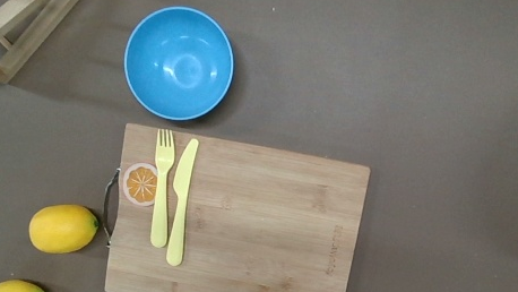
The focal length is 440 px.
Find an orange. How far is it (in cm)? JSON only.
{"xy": [139, 178], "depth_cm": 58.7}
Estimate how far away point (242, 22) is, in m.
0.57
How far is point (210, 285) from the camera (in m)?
0.60
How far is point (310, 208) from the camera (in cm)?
58.3
